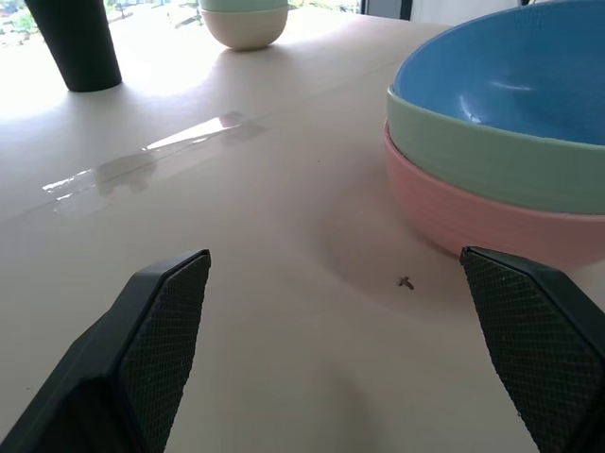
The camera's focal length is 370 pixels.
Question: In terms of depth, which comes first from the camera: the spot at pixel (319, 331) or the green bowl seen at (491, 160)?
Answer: Should be the green bowl seen at (491, 160).

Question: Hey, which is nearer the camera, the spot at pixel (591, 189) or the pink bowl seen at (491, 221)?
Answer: The spot at pixel (591, 189).

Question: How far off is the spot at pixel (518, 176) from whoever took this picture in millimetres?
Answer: Depth: 133 millimeters.

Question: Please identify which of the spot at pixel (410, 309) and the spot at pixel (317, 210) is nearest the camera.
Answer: It's the spot at pixel (410, 309).

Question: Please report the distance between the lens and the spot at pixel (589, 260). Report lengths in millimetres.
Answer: The depth is 150 millimeters.

